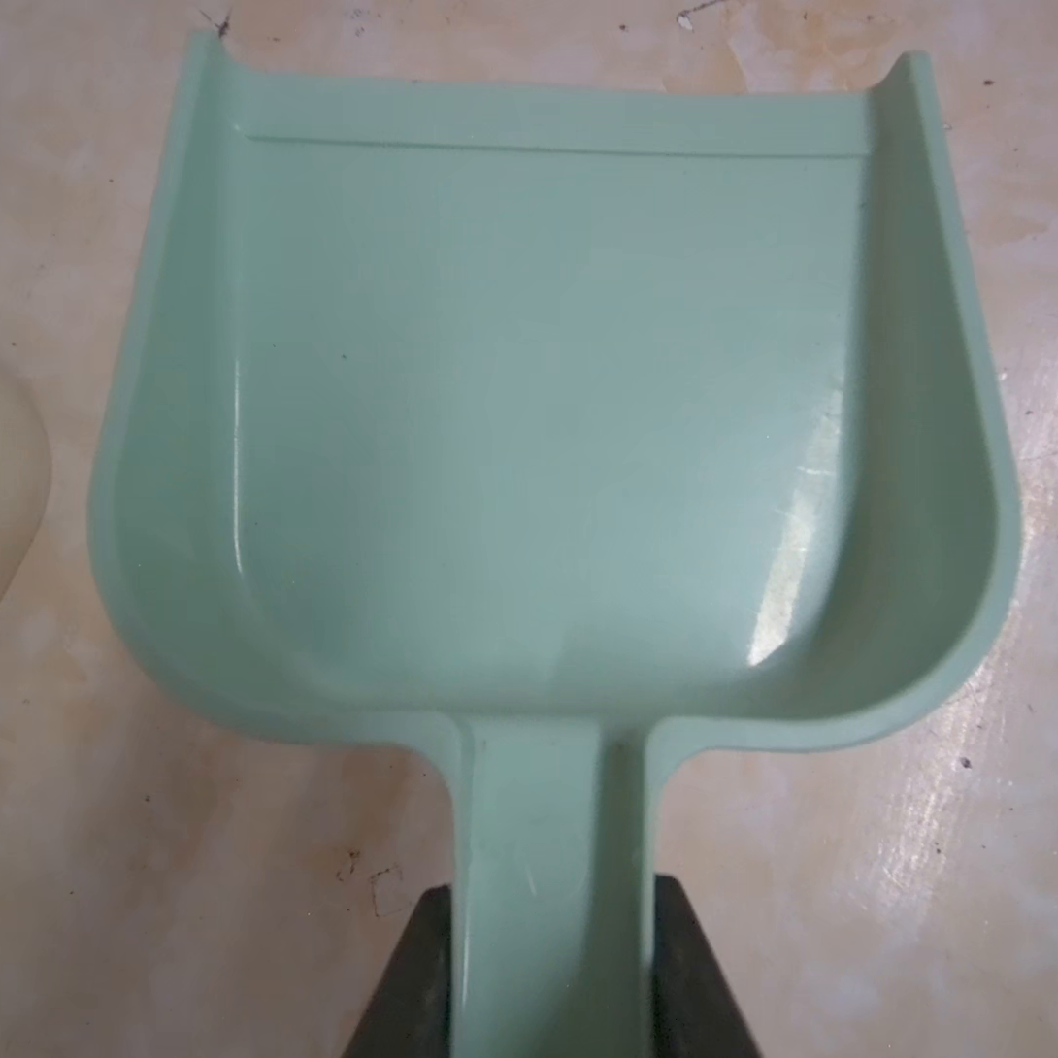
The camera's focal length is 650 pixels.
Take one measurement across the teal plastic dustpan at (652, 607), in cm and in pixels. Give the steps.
Actual size ≈ 12.5 cm
Opposite edges: (102, 592), (1001, 618)
Size in the image = √((1001 − 102)² + (618 − 592)²) = 899 px
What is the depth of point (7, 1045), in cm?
21.7
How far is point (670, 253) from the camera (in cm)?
13.2
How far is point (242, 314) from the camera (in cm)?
12.9
